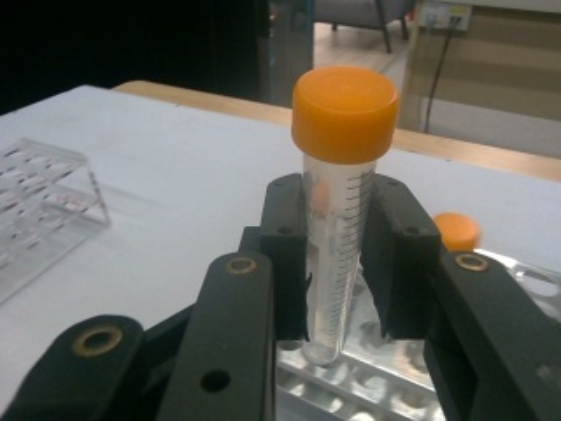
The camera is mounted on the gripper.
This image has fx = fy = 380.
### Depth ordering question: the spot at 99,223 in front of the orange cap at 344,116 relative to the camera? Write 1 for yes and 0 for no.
0

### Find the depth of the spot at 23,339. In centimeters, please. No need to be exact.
27 cm

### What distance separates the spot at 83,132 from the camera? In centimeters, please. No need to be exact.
52 cm

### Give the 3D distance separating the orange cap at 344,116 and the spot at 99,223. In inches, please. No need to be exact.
14 in

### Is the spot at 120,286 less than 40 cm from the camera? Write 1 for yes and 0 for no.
1

